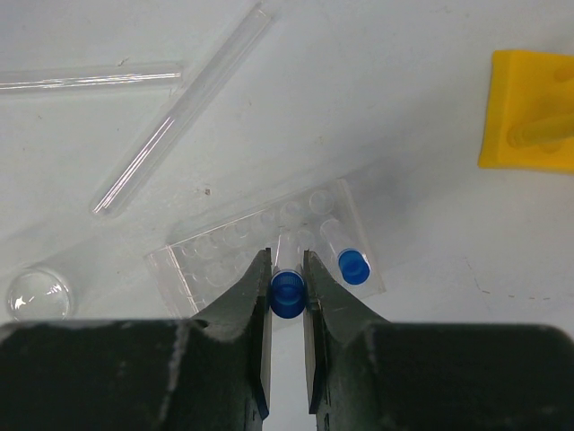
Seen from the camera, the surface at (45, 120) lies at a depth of 237 mm.
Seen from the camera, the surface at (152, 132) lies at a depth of 239 mm.
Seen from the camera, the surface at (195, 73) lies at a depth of 235 mm.
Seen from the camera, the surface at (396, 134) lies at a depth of 242 mm.
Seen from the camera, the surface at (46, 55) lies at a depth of 232 mm.
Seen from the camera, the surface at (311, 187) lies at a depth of 245 mm.
